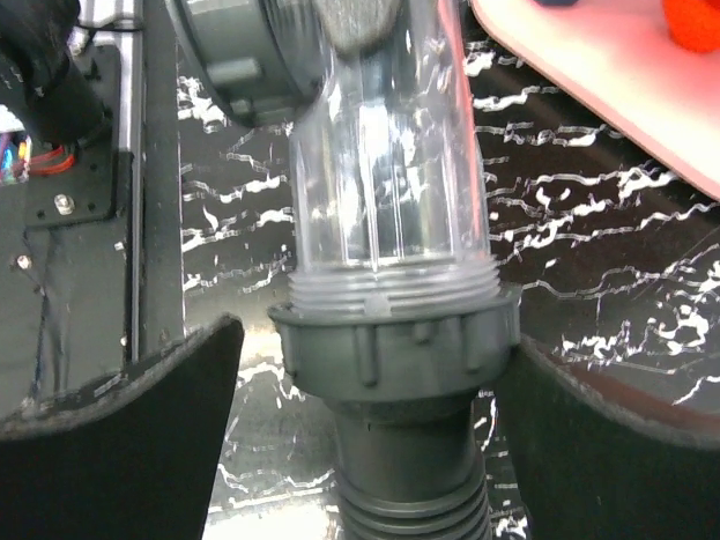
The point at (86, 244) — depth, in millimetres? 363 millimetres.
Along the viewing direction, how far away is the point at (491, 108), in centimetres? 42.5 centimetres.
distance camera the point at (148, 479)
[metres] 0.090 metres.
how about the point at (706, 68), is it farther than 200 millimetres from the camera Yes.
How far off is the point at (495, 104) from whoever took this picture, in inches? 16.8 inches.
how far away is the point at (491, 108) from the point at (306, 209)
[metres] 0.363 metres.
